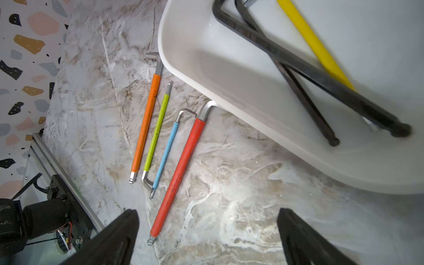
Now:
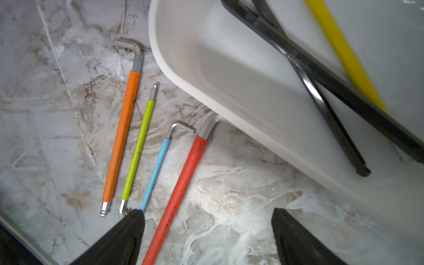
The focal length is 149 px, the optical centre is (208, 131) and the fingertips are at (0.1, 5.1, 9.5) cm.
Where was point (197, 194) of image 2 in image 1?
[197, 167]
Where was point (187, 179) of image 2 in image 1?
[188, 155]
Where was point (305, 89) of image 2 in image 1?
[282, 76]
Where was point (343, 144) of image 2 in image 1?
[315, 119]
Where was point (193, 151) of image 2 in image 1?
[193, 131]
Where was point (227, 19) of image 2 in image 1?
[220, 28]
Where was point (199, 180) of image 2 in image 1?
[198, 155]
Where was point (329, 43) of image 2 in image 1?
[301, 35]
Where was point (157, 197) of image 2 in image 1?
[168, 170]
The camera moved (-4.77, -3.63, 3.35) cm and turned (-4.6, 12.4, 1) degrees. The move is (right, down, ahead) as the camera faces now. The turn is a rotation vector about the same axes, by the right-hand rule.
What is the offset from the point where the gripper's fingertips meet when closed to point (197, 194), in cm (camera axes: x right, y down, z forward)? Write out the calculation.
In image 1: (197, 167)
Lens distortion: small
Without the rotation = (197, 167) rotated by (4.6, -12.4, -1) degrees = (165, 156)
Shift in y = 156 - 194 = -38 px
Pixels from centre = 156 - 131 = 25 px
Depth = (focal length × move down - pixels from centre × move ahead) / shift = (149 × (-3.63) - 25 × 3.35) / (-38) = (-540.87 - 83.75) / (-38) = -624.62 / (-38) = 16.4 cm
Right of the camera ≈ -1.3 cm
Down from the camera ≈ 6.5 cm
Offset = (right, down, depth) - fingertips = (-1.3, 6.5, 16.4) - (0.1, 5.1, 9.5) = (-1.4, 1.4, 6.9) cm
Between the fingers? no
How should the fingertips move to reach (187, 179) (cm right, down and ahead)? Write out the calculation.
In image 1: (188, 155)
Lens distortion: small
Without the rotation = (188, 155) rotated by (4.6, -12.4, -1) degrees = (154, 144)
Shift in y = 144 - 179 = -35 px
Pixels from centre = 144 - 131 = 13 px
Depth = (focal length × move down - pixels from centre × move ahead) / shift = (149 × (-3.63) - 13 × 3.35) / (-35) = (-540.87 - 43.55) / (-35) = -584.42 / (-35) = 16.7 cm
Right of the camera ≈ -2.4 cm
Down from the camera ≈ 5.0 cm
Offset = (right, down, depth) - fingertips = (-2.4, 5.0, 16.7) - (0.1, 5.1, 9.5) = (-2.5, -0.1, 7.2) cm
Between the fingers? no
